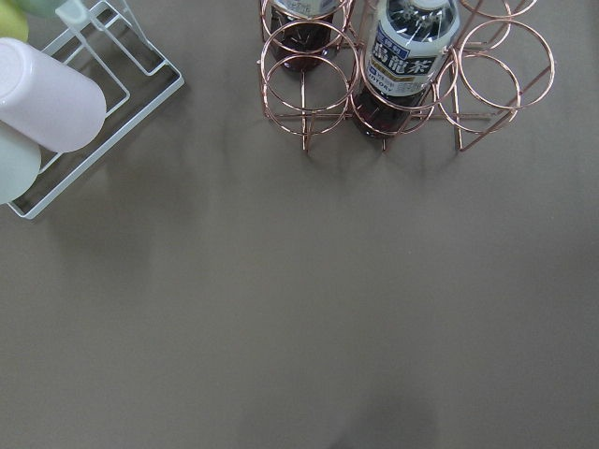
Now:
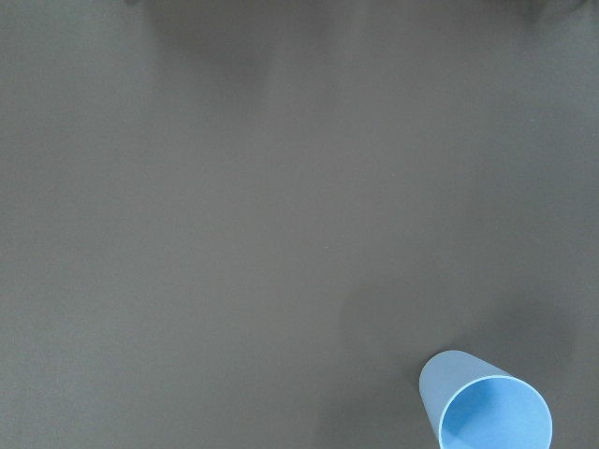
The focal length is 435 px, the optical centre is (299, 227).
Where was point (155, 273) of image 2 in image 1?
[80, 435]
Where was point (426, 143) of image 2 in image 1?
[281, 285]
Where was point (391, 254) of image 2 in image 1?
[270, 380]
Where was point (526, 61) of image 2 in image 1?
[344, 209]
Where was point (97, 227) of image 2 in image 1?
[28, 405]
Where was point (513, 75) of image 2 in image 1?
[337, 221]
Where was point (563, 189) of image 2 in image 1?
[396, 299]
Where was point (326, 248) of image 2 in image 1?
[217, 385]
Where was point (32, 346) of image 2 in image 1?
out of view
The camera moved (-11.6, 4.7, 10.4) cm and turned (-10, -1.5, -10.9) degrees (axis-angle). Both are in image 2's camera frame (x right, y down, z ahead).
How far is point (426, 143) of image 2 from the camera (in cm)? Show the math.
Match in image 1: (281, 285)
Lens distortion: small
Without the rotation = (281, 285) rotated by (10, 1.5, 10.9) degrees = (289, 206)
Shift in x = 289 - 426 = -137 px
Pixels from centre = 289 - 299 = -10 px
Depth = (focal length * move right - pixels from centre * move ahead) / shift = (435 * (-11.6) - (-10) * 10.4) / (-137) = (-5046 - (-104)) / (-137) = -4942 / (-137) = 36.1 cm
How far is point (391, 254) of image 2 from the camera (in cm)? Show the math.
Match in image 1: (270, 380)
Lens distortion: small
Without the rotation = (270, 380) rotated by (10, 1.5, 10.9) degrees = (262, 292)
Shift in x = 262 - 391 = -129 px
Pixels from centre = 262 - 299 = -37 px
Depth = (focal length * move right - pixels from centre * move ahead) / shift = (435 * (-11.6) - (-37) * 10.4) / (-129) = (-5046 - (-384.8)) / (-129) = -4661.2 / (-129) = 36.1 cm
